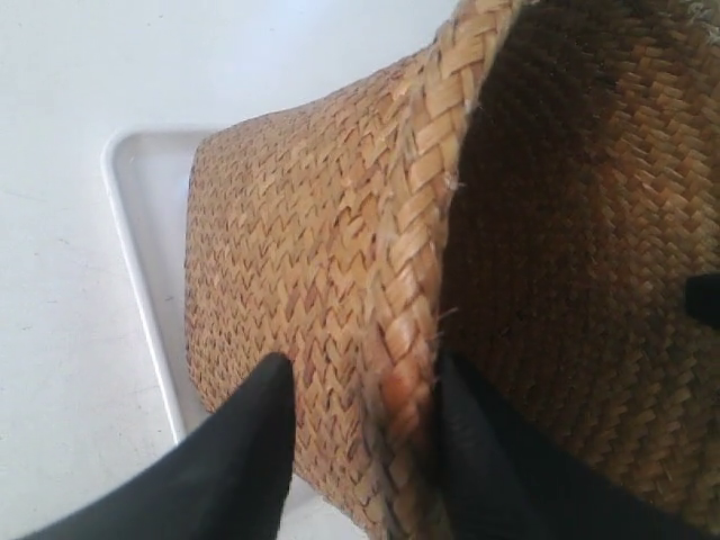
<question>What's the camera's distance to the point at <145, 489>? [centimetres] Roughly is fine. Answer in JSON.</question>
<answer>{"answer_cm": 7}</answer>
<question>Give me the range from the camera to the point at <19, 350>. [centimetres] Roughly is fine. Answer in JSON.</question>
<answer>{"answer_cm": 29}</answer>
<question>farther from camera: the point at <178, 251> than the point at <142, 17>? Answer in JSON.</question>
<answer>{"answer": false}</answer>
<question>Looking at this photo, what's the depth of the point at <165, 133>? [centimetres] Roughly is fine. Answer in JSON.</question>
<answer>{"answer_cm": 38}</answer>
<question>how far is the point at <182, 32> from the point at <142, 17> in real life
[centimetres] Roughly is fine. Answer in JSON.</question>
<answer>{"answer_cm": 3}</answer>
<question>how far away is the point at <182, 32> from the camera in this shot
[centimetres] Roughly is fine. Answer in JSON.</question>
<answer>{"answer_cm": 43}</answer>
